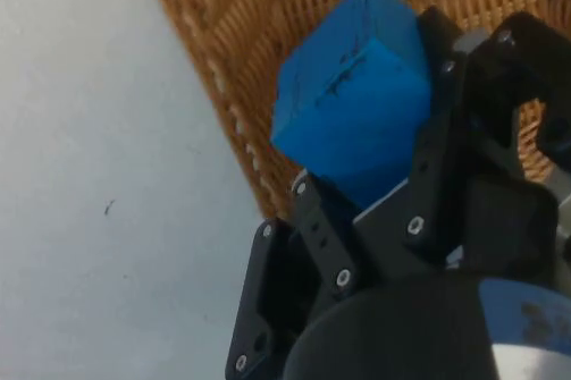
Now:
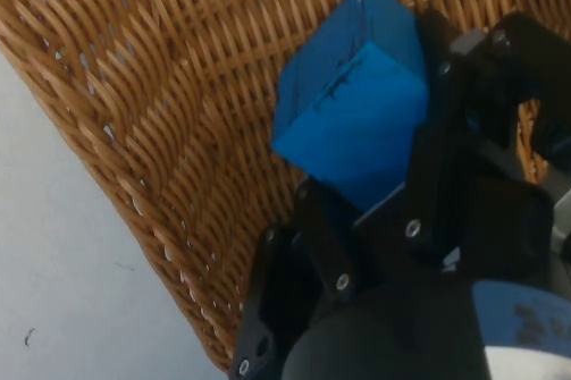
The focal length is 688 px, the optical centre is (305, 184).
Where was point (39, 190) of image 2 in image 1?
[131, 78]
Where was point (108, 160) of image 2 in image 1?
[203, 42]
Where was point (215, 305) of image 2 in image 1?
[274, 176]
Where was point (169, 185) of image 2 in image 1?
[246, 70]
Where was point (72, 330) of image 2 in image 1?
[147, 205]
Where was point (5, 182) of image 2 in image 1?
[104, 69]
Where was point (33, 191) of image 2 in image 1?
[127, 78]
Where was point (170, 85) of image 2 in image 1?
out of view
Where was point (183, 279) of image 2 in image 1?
[251, 150]
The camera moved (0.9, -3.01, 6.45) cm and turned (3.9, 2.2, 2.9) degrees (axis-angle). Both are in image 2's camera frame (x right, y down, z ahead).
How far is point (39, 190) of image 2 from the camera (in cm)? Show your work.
Match in image 1: (131, 78)
Lens distortion: small
Corrected for the turn = (131, 78) rotated by (-3.9, -2.2, -2.9) degrees = (100, 134)
Parallax in x = 100 - 39 = 61 px
Pixels from centre = 100 - 305 = -205 px
Depth = (focal length × move right - pixels from centre × move ahead) / parallax = (688 × 0.9 - (-205) × 6.45) / 61 = (619.2 - (-1322.25)) / 61 = 1941.45 / 61 = 31.8 cm
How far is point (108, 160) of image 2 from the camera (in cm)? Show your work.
Match in image 1: (203, 42)
Lens distortion: small
Corrected for the turn = (203, 42) rotated by (-3.9, -2.2, -2.9) degrees = (171, 95)
Parallax in y = 95 - 160 = -65 px
Pixels from centre = 95 - 184 = -89 px
Depth = (focal length × move down - pixels from centre × move ahead) / parallax = (688 × (-3.01) - (-89) × 6.45) / (-65) = (-2070.88 - (-574.05)) / (-65) = -1496.83 / (-65) = 23.0 cm
